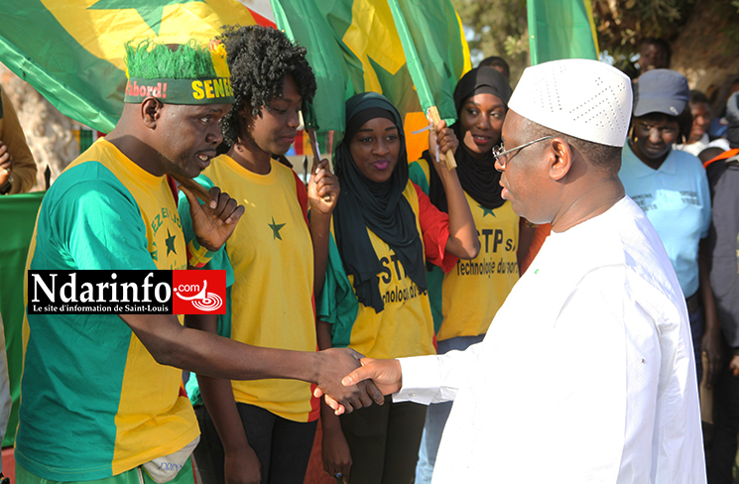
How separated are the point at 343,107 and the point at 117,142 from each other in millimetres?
1381

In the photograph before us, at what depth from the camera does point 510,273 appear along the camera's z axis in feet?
11.9

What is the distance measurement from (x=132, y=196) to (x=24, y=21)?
1062 millimetres

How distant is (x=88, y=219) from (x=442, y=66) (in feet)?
7.92

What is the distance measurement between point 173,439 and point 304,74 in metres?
1.72

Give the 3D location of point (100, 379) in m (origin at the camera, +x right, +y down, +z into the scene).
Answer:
(-0.85, 0.43, 1.87)

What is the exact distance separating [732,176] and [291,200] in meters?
3.12

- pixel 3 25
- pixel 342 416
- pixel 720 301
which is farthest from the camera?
pixel 720 301

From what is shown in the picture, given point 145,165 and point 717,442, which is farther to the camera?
point 717,442

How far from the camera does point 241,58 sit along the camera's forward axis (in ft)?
8.99

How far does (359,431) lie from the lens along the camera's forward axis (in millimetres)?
2996

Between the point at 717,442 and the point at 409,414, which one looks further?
the point at 717,442

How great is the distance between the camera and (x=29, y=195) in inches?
132

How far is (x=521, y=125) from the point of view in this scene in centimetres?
178

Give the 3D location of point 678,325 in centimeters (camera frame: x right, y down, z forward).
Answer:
(78, 21, 151)

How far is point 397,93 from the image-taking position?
3.76 meters

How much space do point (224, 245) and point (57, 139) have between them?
4.32m

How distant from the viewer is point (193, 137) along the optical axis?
2.09 metres

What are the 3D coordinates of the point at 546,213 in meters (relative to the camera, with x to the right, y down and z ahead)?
(0.53, -0.08, 1.78)

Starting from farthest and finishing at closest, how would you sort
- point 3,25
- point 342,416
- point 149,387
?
point 342,416, point 3,25, point 149,387

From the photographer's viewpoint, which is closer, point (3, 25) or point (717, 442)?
point (3, 25)

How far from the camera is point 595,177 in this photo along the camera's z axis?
1.70 metres

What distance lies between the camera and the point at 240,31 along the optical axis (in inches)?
111
